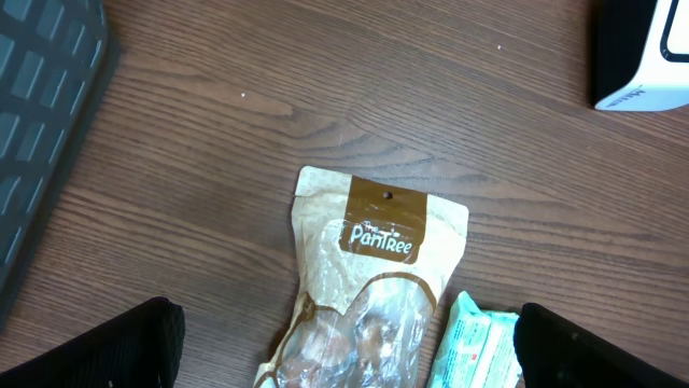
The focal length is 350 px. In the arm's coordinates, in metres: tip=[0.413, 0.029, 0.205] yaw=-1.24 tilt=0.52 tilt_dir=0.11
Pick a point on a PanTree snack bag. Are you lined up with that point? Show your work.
PanTree snack bag: at (381, 232)
Where the gripper would land: (316, 248)
Error right in the picture ~ 0.052 m
Error up in the picture ~ 0.013 m
Picture right, in the arm's axes = (cos(yaw), sin(yaw)) = (cos(-1.24), sin(-1.24)) = (0.325, -0.946)
Picture up, in the arm's axes = (-sin(yaw), cos(yaw)) = (0.946, 0.325)
Move = error right * picture right + error up * picture up = 0.052 * (0.325, -0.946) + 0.013 * (0.946, 0.325) = (0.029, -0.045) m
Target = tip + move = (0.413, 0.029) + (0.029, -0.045) = (0.442, -0.016) m
Distance to move = sqrt(0.029**2 + (-0.045)**2) = 0.054 m
Lined up (within 0.02 m)? 0.054 >= 0.02, so no
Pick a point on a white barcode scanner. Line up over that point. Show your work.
White barcode scanner: at (642, 52)
Where the gripper would land: (316, 248)
Error right in the picture ~ 0.253 m
Error up in the picture ~ 0.156 m
Picture right, in the arm's axes = (cos(yaw), sin(yaw)) = (cos(-1.24), sin(-1.24)) = (0.325, -0.946)
Picture up, in the arm's axes = (-sin(yaw), cos(yaw)) = (0.946, 0.325)
Move = error right * picture right + error up * picture up = 0.253 * (0.325, -0.946) + 0.156 * (0.946, 0.325) = (0.230, -0.189) m
Target = tip + move = (0.413, 0.029) + (0.230, -0.189) = (0.643, -0.160) m
Distance to move = sqrt(0.230**2 + (-0.189)**2) = 0.298 m
Lined up already (within 0.02 m)? 0.298 >= 0.02, so no
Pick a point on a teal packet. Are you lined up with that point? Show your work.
Teal packet: at (477, 364)
Where the gripper would land: (316, 248)
Error right in the picture ~ 0.134 m
Error up in the picture ~ -0.097 m
Picture right, in the arm's axes = (cos(yaw), sin(yaw)) = (cos(-1.24), sin(-1.24)) = (0.325, -0.946)
Picture up, in the arm's axes = (-sin(yaw), cos(yaw)) = (0.946, 0.325)
Move = error right * picture right + error up * picture up = 0.134 * (0.325, -0.946) + (-0.097) * (0.946, 0.325) = (-0.048, -0.158) m
Target = tip + move = (0.413, 0.029) + (-0.048, -0.158) = (0.365, -0.129) m
Distance to move = sqrt((-0.048)**2 + (-0.158)**2) = 0.165 m
Lined up (within 0.02 m)? 0.165 >= 0.02, so no
